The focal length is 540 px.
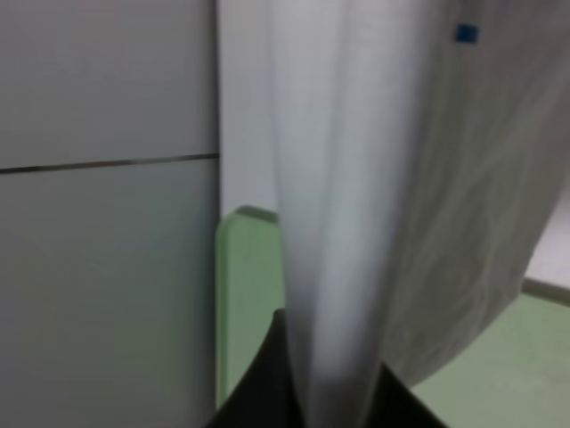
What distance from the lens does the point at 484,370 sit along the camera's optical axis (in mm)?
365

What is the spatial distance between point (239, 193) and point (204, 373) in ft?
0.825

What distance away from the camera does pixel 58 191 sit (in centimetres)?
50.6

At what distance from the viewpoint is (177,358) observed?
64.0 centimetres

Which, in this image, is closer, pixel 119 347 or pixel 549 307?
pixel 549 307

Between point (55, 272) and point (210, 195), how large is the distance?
16.7 centimetres

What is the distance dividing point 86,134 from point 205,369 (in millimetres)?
301

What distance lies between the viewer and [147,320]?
1.976 feet

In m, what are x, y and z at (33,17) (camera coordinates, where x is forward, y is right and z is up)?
(0.452, -0.207, 0.160)

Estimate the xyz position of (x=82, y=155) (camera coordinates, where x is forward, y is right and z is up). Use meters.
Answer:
(0.510, -0.189, 0.052)

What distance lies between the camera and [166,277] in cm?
60.3

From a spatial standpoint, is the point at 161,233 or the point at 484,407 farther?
the point at 161,233

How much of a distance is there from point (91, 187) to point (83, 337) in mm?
157

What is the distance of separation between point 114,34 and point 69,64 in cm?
5.0

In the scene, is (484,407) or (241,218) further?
(241,218)

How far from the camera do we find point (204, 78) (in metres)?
0.519

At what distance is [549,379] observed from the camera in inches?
13.26

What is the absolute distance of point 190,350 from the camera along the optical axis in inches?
24.97

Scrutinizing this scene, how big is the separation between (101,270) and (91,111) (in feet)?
0.530

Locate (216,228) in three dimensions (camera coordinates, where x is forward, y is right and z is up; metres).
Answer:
(0.594, -0.074, -0.019)

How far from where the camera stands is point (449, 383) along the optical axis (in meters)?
0.384
